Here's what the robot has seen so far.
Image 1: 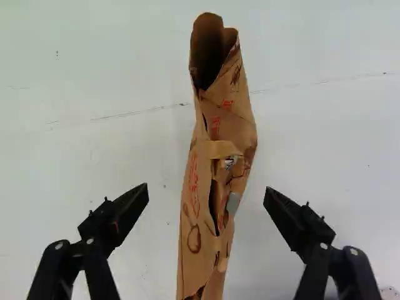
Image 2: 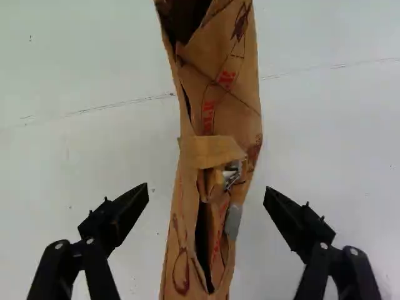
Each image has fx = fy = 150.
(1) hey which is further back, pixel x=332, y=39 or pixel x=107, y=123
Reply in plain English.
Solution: Pixel x=107, y=123 sits farther back.
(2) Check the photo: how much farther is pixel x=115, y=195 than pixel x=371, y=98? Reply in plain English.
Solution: Estimated 12.3 cm.
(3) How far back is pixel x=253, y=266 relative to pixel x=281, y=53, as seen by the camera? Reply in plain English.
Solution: Roughly 6.3 cm.
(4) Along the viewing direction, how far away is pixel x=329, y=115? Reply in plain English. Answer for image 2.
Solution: Pixel x=329, y=115 sits about 38.6 cm away.
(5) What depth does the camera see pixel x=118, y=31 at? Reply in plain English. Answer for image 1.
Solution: Somewhere near 53.2 cm.
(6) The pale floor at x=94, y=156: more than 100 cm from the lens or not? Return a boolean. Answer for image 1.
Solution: false
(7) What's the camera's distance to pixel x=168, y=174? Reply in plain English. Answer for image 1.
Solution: Roughly 54.3 cm from the viewpoint.
